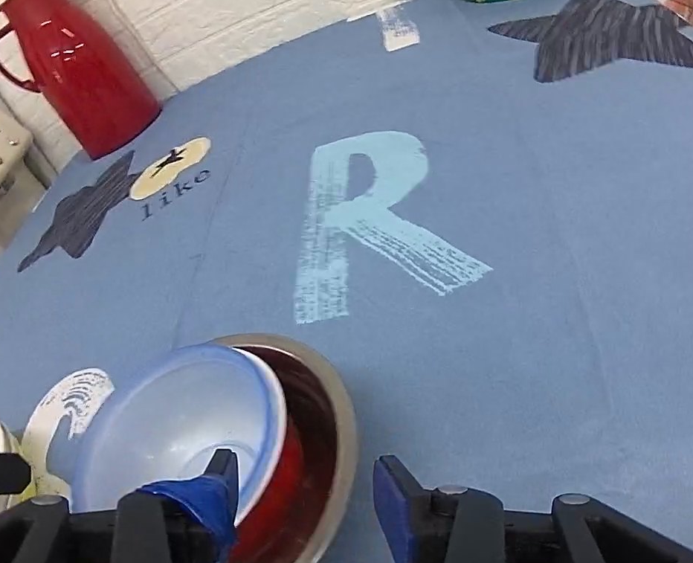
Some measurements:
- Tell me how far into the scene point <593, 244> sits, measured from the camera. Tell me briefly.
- The distance between the lens and point <593, 244> is 270 millimeters.
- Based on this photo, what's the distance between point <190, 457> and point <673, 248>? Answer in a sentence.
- The vector from point <190, 457> to point <673, 248> has a length of 259 millimeters.
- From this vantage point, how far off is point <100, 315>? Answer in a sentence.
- From the look of it, point <100, 315> is 425 millimeters from the camera.
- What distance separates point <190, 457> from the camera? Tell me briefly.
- Looking through the camera, point <190, 457> is about 243 millimeters away.
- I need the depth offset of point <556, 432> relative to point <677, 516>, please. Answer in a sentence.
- The front-to-back separation from point <677, 516> back to point <556, 432> is 46 millimeters.
